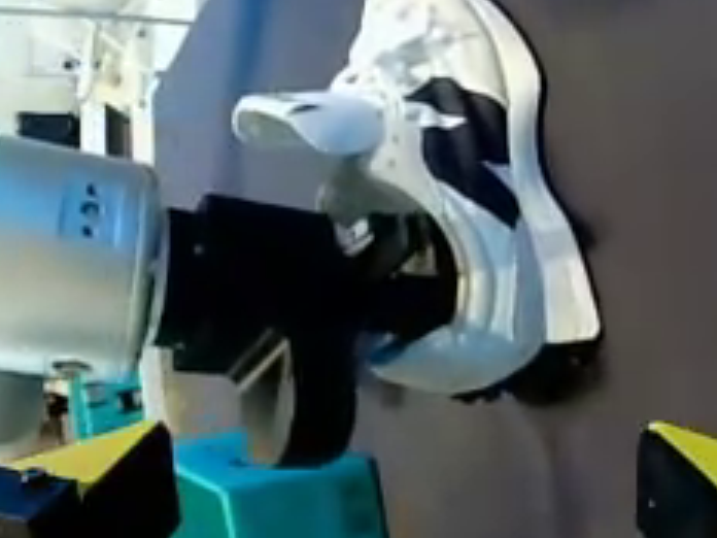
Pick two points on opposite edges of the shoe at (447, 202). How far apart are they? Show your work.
Physical span ≈ 20.8 cm
Endpoints: (354, 42), (537, 357)
Span in pixels = √((537 - 354)² + (357 - 42)²) = 364 px
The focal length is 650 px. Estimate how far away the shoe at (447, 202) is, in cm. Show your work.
Distance = focal length × physical span / span in pixels = 650 × 20.8 / 364 = 37.1 cm
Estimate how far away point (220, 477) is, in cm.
50.9
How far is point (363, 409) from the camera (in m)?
0.56
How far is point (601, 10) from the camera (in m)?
0.35
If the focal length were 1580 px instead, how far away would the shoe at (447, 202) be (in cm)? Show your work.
Distance = focal length × physical span / span in pixels = 1580 × 20.8 / 364 = 90.3 cm
